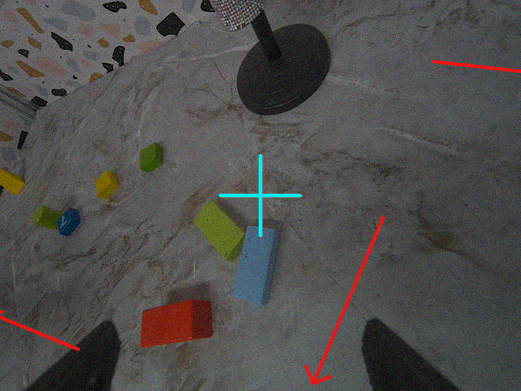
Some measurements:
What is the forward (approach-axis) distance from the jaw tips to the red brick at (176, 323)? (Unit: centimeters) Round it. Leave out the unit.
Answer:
9
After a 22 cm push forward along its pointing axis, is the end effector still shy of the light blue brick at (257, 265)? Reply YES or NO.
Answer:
NO
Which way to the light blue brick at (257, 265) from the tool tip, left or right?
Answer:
right
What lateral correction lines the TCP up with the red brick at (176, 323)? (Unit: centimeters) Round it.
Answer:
left by 5
